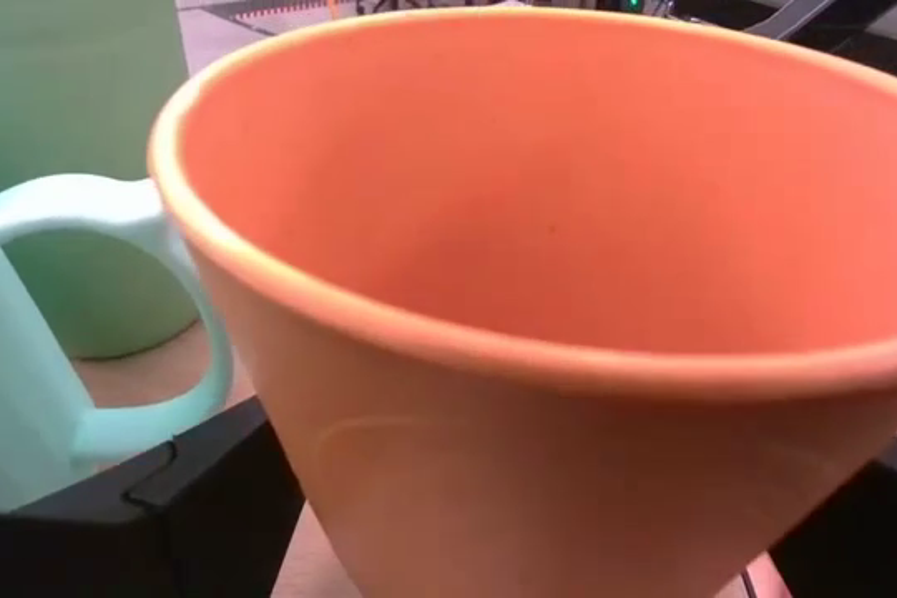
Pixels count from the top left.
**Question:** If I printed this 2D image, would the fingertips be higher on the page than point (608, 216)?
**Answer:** Nope

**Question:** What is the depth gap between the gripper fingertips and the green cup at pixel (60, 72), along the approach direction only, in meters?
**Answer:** About 0.024 m

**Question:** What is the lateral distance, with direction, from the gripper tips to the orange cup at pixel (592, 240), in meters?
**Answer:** Right: 0.012 m

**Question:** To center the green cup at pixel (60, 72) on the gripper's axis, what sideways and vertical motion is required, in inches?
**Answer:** Left: 3.8 in / up: 2.5 in

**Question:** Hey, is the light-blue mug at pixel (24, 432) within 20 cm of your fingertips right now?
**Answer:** Yep

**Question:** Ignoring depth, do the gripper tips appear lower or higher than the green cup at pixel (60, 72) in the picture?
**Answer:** Lower

